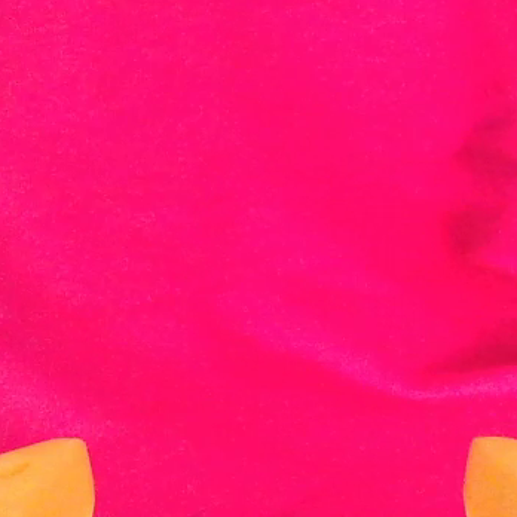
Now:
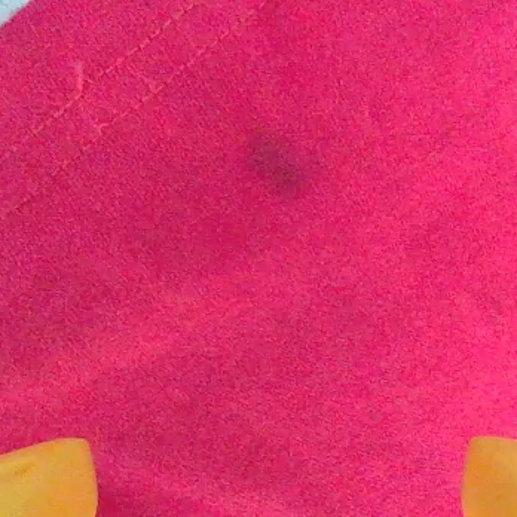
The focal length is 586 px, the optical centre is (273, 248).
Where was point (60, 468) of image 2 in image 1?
on the gripper
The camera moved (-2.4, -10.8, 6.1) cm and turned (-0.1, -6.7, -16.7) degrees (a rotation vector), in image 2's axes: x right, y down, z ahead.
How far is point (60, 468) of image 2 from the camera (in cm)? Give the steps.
Same point in image 1: it moves with the camera, so can't triangulate
Depth ≈ 8.0 cm
